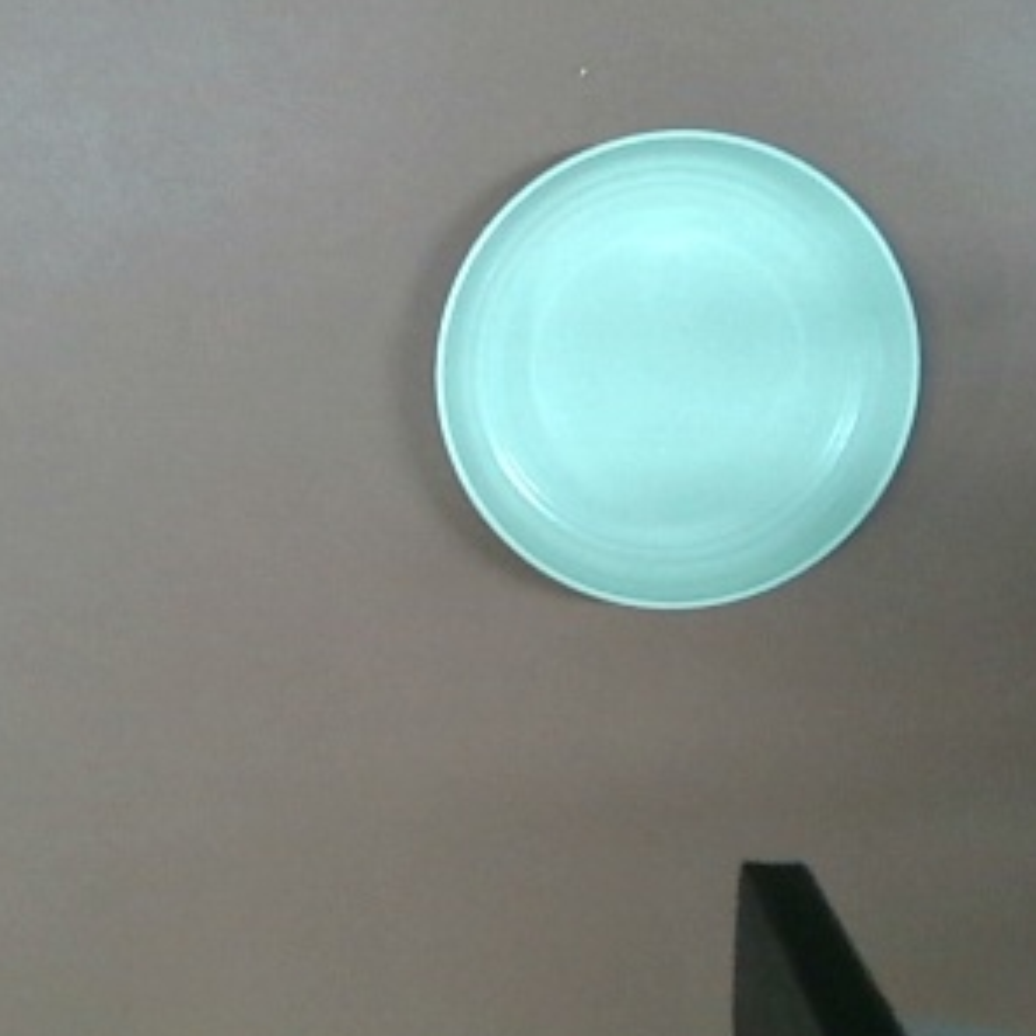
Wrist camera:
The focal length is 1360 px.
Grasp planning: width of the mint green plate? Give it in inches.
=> roughly 7.3 inches
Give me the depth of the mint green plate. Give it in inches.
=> roughly 21.2 inches
